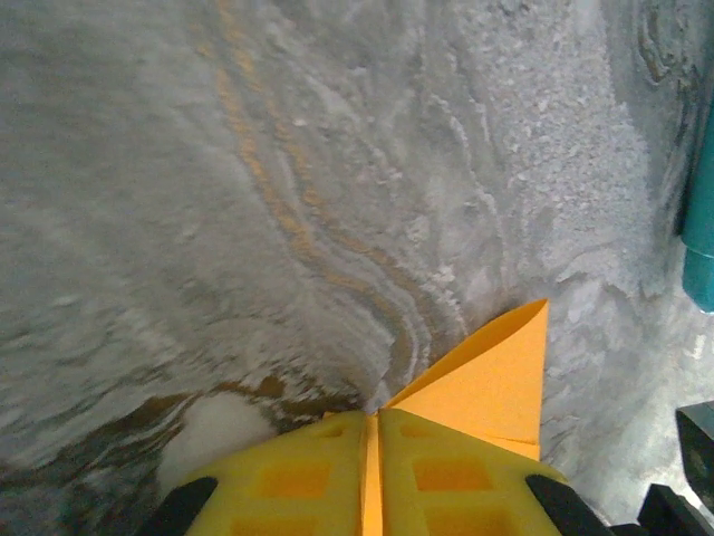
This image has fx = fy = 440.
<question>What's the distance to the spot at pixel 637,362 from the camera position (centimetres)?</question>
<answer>22.2 cm</answer>
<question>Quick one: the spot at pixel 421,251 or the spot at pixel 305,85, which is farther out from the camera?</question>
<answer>the spot at pixel 421,251</answer>
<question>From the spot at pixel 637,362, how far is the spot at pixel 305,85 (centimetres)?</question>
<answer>23.0 cm</answer>
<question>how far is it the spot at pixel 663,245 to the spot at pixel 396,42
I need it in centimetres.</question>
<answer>18.2 cm</answer>
